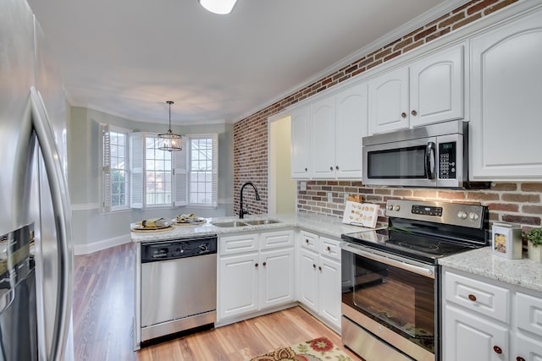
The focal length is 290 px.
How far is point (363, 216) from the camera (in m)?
2.662
